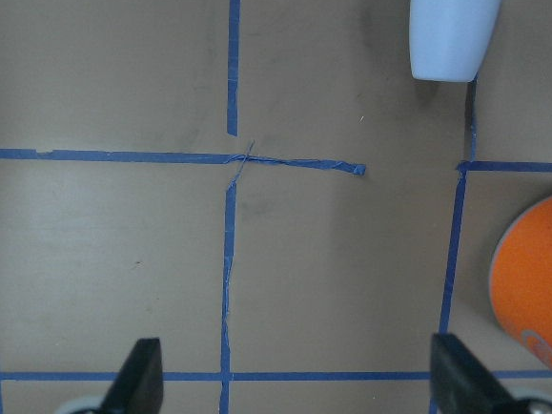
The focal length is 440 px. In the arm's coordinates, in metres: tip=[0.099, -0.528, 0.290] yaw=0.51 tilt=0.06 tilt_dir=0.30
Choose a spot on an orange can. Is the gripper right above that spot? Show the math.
Orange can: pixel (526, 276)
Spot straight below the gripper: (257, 210)
Gap right in the picture: about 0.240 m
Gap up in the picture: about -0.056 m
Picture right, in the arm's axes = (cos(yaw), sin(yaw)) = (cos(0.51), sin(0.51)) = (0.873, 0.488)
Picture up, in the arm's axes = (-sin(yaw), cos(yaw)) = (-0.488, 0.873)
Move = gap right * picture right + gap up * picture up = 0.240 * (0.873, 0.488) + (-0.056) * (-0.488, 0.873) = (0.237, 0.068) m
Goal = tip + move = (0.099, -0.528) + (0.237, 0.068) = (0.336, -0.460) m
Length of the move = sqrt(0.237^2 + 0.068^2) = 0.247 m
Lined up (within 0.02 m)? 0.247 >= 0.02, so no
